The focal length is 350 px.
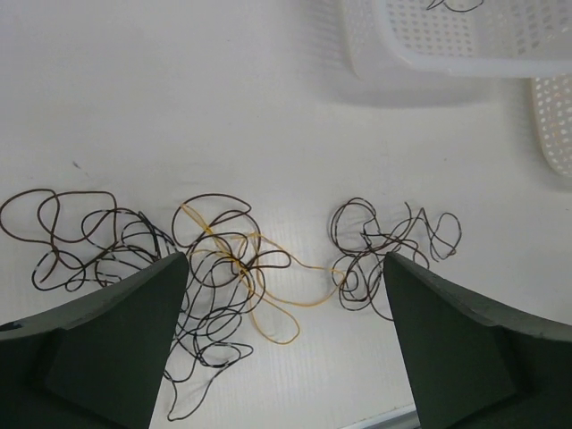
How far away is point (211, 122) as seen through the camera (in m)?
0.325

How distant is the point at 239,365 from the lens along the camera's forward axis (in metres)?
0.313

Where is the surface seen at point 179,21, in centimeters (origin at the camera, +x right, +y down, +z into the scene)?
(-10.1, -18.6, 32.4)

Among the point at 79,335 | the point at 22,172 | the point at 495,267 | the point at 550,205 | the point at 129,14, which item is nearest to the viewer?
the point at 79,335

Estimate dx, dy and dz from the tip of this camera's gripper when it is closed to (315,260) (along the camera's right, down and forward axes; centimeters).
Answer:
(2.8, 2.3, 19.7)

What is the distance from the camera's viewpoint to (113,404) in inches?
3.38

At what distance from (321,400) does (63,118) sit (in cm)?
34.1

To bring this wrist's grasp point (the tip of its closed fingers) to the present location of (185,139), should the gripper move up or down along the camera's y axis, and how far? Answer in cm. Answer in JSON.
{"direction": "up", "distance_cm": 8.9}

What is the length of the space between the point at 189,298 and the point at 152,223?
0.072 meters

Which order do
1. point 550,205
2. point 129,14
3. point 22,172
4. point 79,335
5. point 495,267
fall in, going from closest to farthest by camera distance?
point 79,335 < point 22,172 < point 129,14 < point 495,267 < point 550,205

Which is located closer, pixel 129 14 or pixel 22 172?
pixel 22 172

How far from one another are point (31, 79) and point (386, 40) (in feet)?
0.939

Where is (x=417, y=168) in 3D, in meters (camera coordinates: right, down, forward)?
(0.148, -0.059, 0.398)

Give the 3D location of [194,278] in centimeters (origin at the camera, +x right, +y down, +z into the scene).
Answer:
(-8.2, 5.1, 30.8)

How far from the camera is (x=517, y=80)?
1.516 ft

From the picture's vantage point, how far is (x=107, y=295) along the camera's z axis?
9.6 centimetres

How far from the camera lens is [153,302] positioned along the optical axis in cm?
11.0

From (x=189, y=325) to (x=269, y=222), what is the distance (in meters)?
0.117

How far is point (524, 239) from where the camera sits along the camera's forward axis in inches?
17.41

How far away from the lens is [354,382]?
0.349 metres

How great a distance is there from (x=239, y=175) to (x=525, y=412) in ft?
0.955

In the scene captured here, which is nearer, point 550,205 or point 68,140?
point 68,140

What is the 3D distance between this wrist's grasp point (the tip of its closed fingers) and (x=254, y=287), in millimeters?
182

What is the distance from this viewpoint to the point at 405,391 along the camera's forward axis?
367 millimetres

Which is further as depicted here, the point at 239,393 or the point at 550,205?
the point at 550,205

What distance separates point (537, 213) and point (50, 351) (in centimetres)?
53.9

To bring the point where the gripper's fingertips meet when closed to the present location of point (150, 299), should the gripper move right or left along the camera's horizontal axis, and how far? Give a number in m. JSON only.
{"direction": "left", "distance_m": 0.041}
